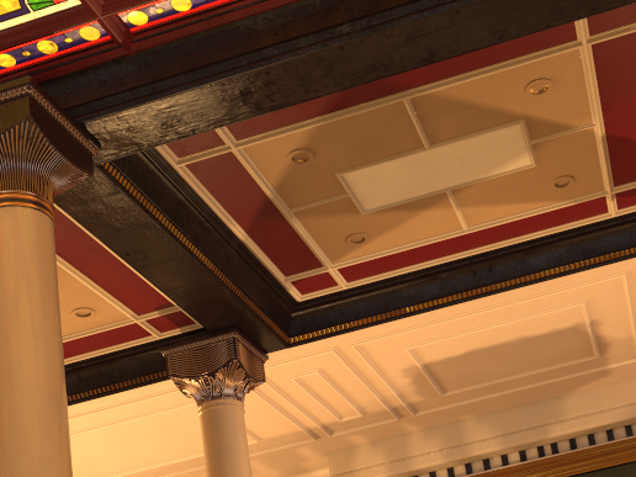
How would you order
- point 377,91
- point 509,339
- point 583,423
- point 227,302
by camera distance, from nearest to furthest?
point 377,91, point 227,302, point 509,339, point 583,423

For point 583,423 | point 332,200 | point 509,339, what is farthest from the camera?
point 583,423

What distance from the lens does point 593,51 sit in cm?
677

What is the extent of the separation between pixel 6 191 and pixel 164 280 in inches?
84.0

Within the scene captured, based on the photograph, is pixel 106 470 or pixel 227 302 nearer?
pixel 227 302

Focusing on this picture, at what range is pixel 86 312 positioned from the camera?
8.94m

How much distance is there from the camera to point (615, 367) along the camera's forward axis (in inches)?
465

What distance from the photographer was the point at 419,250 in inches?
342

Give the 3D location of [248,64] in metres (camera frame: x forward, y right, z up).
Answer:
(6.13, -0.36, 0.87)

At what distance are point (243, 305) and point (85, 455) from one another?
451 cm

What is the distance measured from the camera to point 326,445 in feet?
42.1

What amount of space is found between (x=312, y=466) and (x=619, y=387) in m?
3.98

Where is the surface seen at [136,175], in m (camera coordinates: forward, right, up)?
(7.11, -1.11, 0.35)

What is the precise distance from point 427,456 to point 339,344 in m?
3.01

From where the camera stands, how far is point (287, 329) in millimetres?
9193

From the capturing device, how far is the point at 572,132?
7.46 meters

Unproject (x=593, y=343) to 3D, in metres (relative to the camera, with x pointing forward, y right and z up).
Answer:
(11.01, 2.85, -1.02)

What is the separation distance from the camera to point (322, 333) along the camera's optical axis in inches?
360

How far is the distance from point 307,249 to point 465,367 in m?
3.44

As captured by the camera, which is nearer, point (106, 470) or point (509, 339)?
point (509, 339)

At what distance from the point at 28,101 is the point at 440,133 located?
8.57 feet

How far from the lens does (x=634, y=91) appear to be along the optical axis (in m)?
7.16

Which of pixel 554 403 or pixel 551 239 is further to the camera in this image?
pixel 554 403
